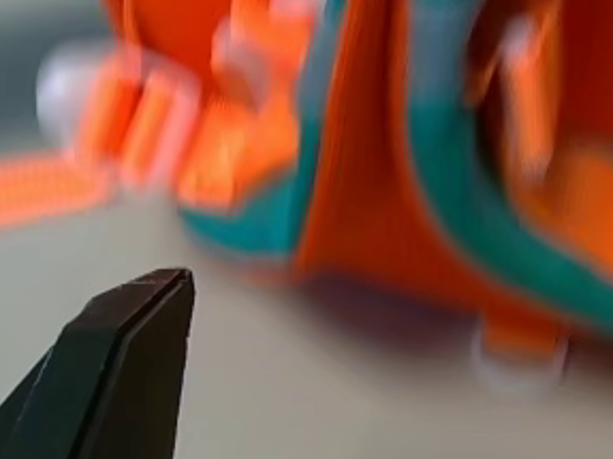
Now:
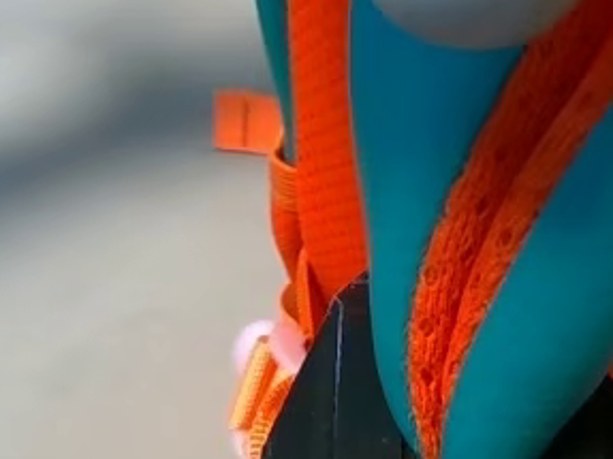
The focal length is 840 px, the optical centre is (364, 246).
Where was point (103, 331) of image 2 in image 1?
out of view
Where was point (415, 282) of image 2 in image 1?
moved
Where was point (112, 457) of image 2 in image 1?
out of view
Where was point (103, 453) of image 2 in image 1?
out of view
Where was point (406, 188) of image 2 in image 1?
moved
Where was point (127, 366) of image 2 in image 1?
out of view
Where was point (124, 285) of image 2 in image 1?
out of view
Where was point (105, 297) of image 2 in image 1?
out of view
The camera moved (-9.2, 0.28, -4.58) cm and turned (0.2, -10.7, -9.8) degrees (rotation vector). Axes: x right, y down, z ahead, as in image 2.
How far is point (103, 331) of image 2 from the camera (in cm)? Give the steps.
Match in image 1: out of view, so can't triangulate
Depth ~ 31.3 cm
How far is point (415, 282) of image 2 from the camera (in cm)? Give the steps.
Match in image 1: it moved, so can't triangulate
Depth ~ 7.8 cm
